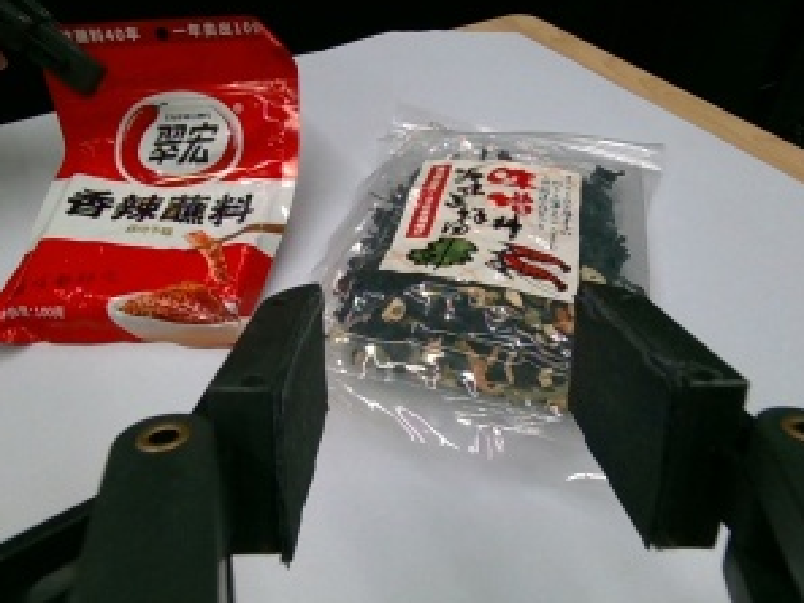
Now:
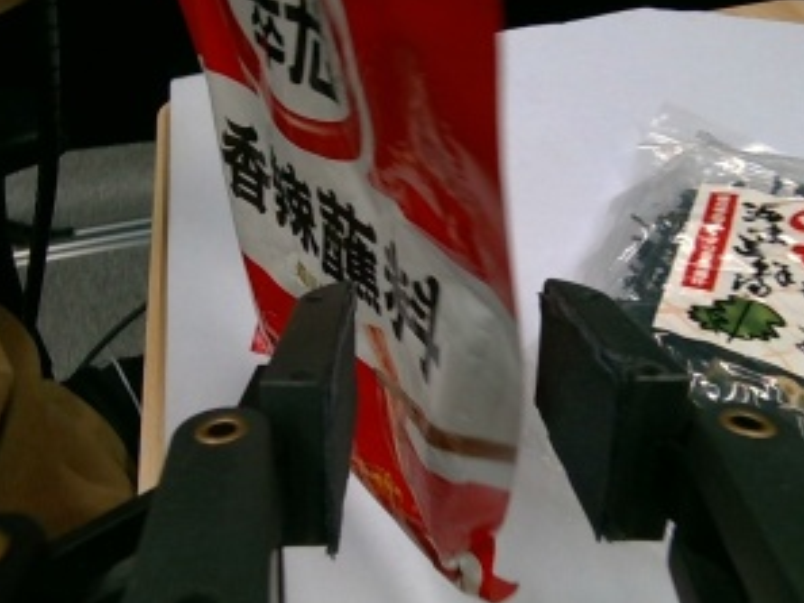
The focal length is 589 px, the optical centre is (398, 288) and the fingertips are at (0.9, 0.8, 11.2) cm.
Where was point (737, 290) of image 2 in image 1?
[445, 232]
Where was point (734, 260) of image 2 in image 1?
[445, 212]
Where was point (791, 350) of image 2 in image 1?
[480, 267]
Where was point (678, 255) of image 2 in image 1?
[404, 215]
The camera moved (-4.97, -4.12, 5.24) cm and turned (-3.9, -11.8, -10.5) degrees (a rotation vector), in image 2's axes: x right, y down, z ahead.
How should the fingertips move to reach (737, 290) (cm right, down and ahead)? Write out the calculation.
Same point in image 1: (445, 232)
Lens distortion: small
With the camera's turn undone = (445, 232) rotated by (3.9, 11.8, 10.5) degrees = (585, 210)
Shift in x = 585 − 737 = -152 px
Pixels from centre = 585 − 398 = 187 px
Depth = (focal length × move right − pixels from centre × move ahead) ÷ shift = (589 × (-4.97) − 187 × 5.24) ÷ (-152) = (-2927.33 − 979.88) ÷ (-152) = -3907.21 ÷ (-152) = 25.7 cm
Right of the camera = (x − centre x) × depth ÷ focal length = (737 − 398) × 25.7 ÷ 589 = 14.8 cm
Down from the camera = (y − centre y) × depth ÷ focal length = (290 − 288) × 25.7 ÷ 589 = 0.1 cm
Offset = (right, down, depth) − fingertips = (14.8, 0.1, 25.7) − (0.9, 0.8, 11.2) = (13.9, -0.7, 14.5) cm
Between the fingers? no
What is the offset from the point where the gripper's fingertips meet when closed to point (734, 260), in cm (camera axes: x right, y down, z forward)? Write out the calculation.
Same point in image 1: (445, 212)
Lens distortion: small
With the camera's turn undone = (445, 212) rotated by (3.9, 11.8, 10.5) degrees = (589, 189)
Shift in x = 589 − 734 = -145 px
Pixels from centre = 589 − 398 = 191 px
Depth = (focal length × move right − pixels from centre × move ahead) ÷ shift = (589 × (-4.97) − 191 × 5.24) ÷ (-145) = (-2927.33 − 1000.84) ÷ (-145) = -3928.17 ÷ (-145) = 27.1 cm
Right of the camera = (x − centre x) × depth ÷ focal length = (734 − 398) × 27.1 ÷ 589 = 15.5 cm
Down from the camera = (y − centre y) × depth ÷ focal length = (260 − 288) × 27.1 ÷ 589 = -1.3 cm
Offset = (right, down, depth) − fingertips = (15.5, -1.3, 27.1) − (0.9, 0.8, 11.2) = (14.6, -2.1, 15.9) cm
Between the fingers? no
